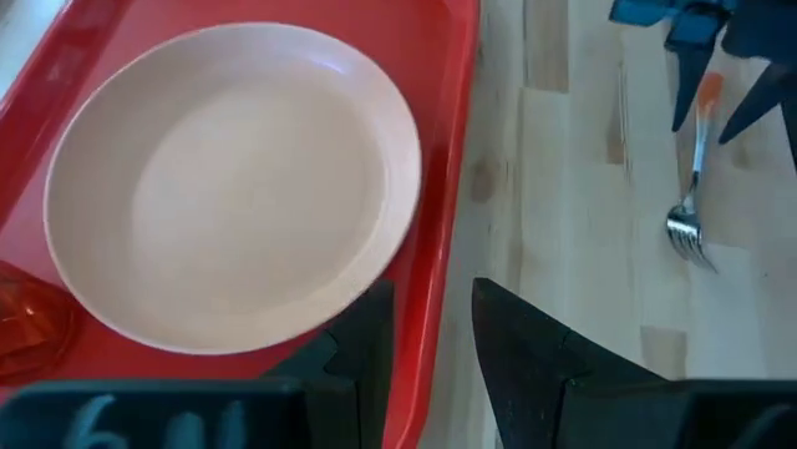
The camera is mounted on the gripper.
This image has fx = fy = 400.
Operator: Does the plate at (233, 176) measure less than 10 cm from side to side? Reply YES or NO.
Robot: NO
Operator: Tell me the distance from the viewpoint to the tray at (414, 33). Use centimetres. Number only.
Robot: 37.1
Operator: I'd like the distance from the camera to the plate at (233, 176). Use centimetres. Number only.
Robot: 30.8
